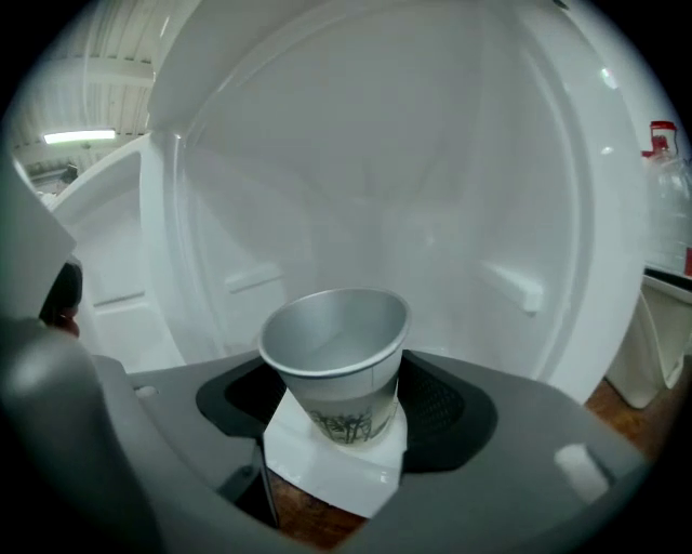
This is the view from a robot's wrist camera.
Compute the depth of the point at x=321, y=165 in camera coordinates. Answer in a sentence.
That's 20.7 cm.
How far is the point at x=321, y=165 to the point at x=245, y=322? Tell me briefly.
Straight line: 23.2 cm.
Determine whether the point at x=399, y=317 is positioned farther from the camera than the point at x=460, y=154. Reply YES or NO.
NO
I need to know: is the point at x=235, y=339 over 10 cm from the camera? Reply YES or NO.
YES
whether the point at x=433, y=222 is farther from the viewer than the point at x=328, y=225
Reply YES or NO.
NO
Distance from the point at x=460, y=154 to the point at x=399, y=317? Tell me briefly.
20.5 cm
Say whether the point at x=245, y=322 is located less than 9 cm from the camera that shot this. Reply YES or NO.
NO
Distance from the point at x=235, y=339 to the point at x=433, y=222? Tell me briefly.
approx 27.1 cm
